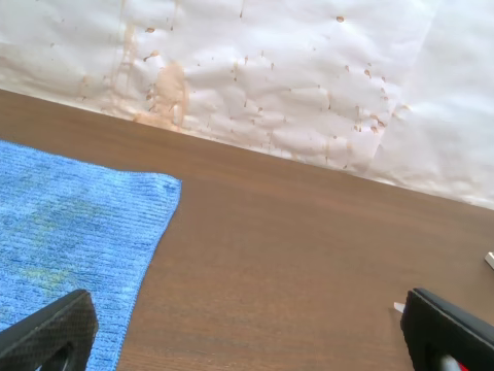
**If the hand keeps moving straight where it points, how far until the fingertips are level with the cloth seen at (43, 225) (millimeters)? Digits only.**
200

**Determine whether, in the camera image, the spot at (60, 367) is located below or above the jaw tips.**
below

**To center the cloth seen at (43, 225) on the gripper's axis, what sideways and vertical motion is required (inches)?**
left: 8.4, down: 4.4

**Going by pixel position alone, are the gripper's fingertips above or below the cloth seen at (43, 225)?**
below

